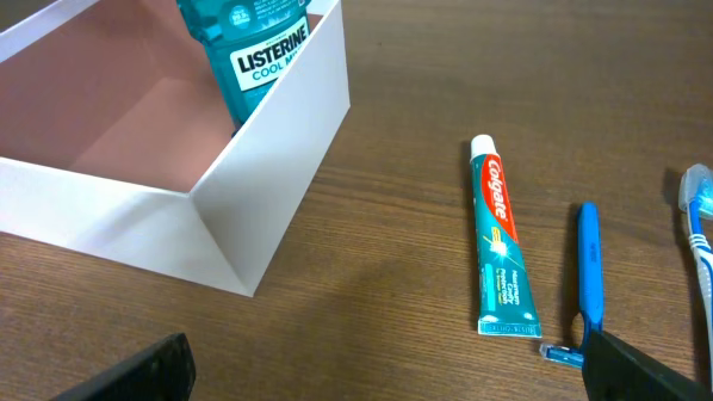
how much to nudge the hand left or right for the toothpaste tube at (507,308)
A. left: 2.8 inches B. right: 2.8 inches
B
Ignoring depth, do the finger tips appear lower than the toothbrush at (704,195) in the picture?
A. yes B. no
A
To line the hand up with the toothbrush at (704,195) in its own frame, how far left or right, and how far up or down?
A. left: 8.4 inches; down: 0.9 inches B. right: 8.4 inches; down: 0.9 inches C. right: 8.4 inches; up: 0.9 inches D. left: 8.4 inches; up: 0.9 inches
B
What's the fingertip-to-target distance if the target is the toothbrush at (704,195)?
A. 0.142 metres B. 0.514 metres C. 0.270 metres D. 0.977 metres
C
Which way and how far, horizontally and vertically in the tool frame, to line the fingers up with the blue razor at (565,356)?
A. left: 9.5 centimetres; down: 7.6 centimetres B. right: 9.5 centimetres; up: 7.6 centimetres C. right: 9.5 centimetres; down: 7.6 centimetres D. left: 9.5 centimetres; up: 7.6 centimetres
C
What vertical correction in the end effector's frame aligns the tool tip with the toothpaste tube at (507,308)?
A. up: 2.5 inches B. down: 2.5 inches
B
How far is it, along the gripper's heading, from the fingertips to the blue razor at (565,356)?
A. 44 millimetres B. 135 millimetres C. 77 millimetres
C
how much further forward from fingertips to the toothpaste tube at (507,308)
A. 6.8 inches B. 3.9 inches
B
